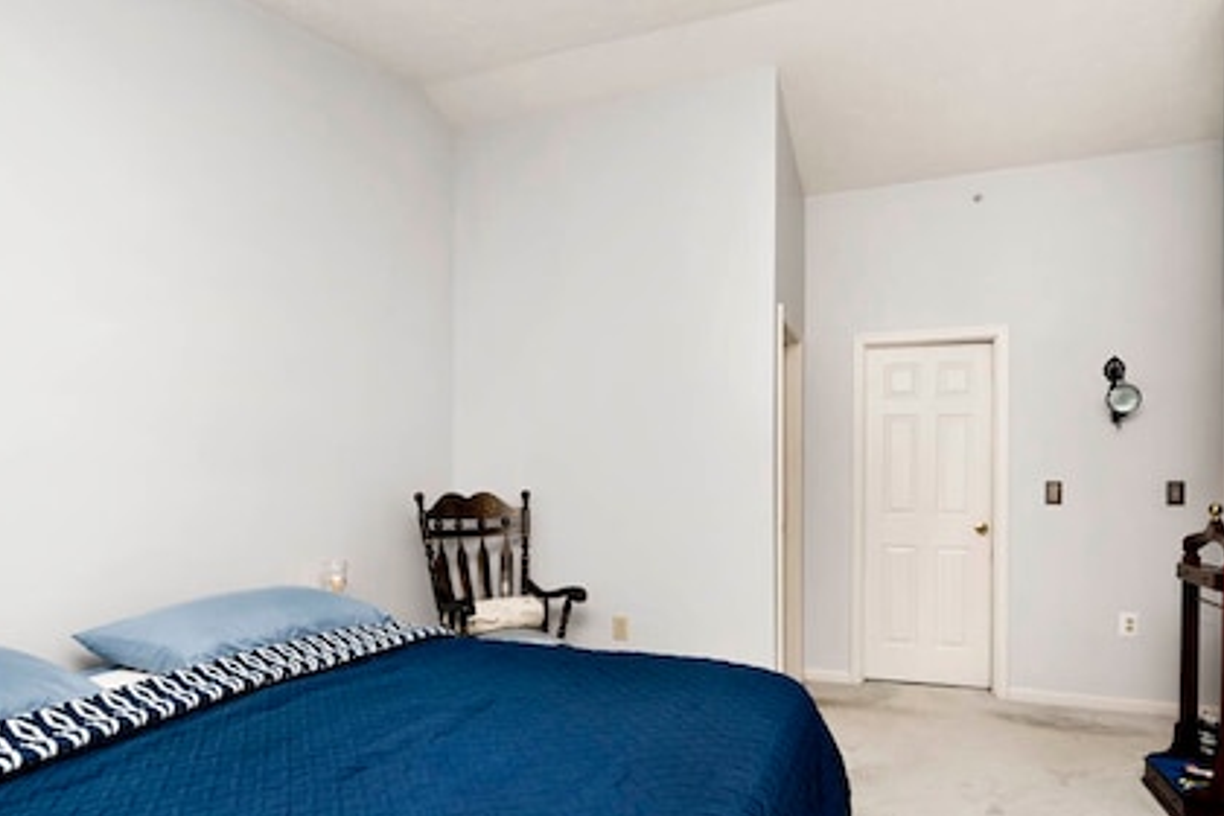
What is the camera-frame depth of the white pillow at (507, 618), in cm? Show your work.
Edges: (468, 617), (546, 612)
Physical size across the view ~ 33.9 cm
Size in pixels = sqrt((546 - 468)**2 + (617 - 612)**2) = 78 px
Focal length ~ 770 px
Depth = focal length * physical size / size in pixels = 770 * 33.9 / 78 = 334.7 cm
